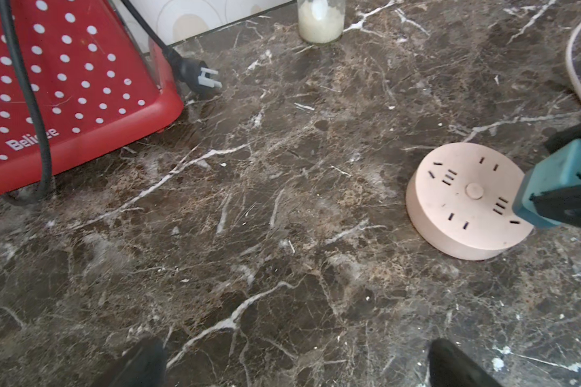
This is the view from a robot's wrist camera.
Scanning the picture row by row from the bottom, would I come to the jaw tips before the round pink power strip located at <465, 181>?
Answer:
yes
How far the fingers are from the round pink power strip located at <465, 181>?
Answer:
226 millimetres
